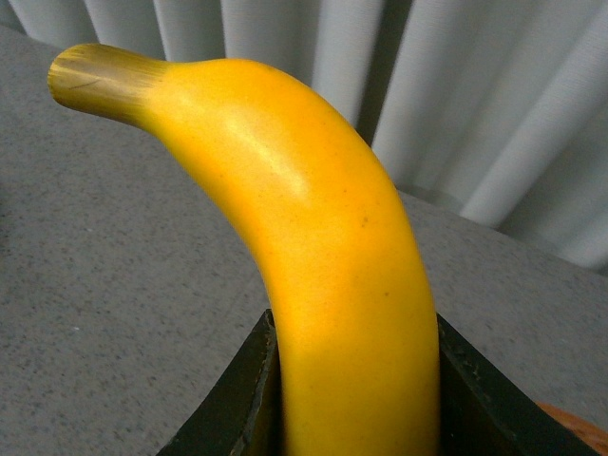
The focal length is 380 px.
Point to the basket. no basket visible
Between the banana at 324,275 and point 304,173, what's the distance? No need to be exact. ~20 millimetres
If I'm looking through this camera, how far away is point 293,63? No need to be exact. ~404 millimetres
